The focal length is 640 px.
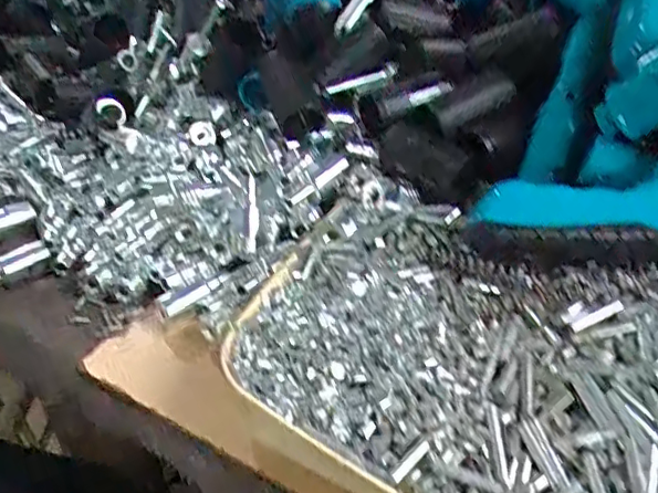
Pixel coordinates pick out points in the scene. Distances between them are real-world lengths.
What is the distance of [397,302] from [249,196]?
0.138 metres

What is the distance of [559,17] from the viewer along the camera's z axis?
450 mm

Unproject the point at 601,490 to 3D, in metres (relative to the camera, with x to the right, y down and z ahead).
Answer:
(0.104, 0.093, 0.243)

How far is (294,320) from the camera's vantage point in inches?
12.99

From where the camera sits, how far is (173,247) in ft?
1.453

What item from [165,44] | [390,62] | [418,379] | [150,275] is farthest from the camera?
[165,44]

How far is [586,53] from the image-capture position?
420mm

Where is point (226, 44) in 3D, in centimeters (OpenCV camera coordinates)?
(-8.9, -17.4, 55.9)

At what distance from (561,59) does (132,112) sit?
356 millimetres

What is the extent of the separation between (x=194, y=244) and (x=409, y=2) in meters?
0.286

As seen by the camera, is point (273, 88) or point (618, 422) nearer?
point (618, 422)

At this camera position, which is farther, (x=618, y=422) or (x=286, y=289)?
(x=286, y=289)

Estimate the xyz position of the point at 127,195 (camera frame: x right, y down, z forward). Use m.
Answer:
(-0.149, -0.038, 0.484)

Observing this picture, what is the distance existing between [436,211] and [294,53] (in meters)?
0.218

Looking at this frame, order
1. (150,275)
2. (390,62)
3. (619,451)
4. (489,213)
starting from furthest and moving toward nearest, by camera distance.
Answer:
(390,62)
(150,275)
(489,213)
(619,451)

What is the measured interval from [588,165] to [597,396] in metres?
0.159

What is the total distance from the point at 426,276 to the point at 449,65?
0.199 meters

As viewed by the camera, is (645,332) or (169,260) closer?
(645,332)

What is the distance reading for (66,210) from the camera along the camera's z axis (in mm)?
527

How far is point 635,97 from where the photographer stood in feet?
1.199

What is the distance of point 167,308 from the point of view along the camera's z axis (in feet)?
1.310

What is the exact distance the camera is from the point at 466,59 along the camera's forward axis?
1.591ft

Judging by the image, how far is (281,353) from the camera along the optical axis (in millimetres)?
314
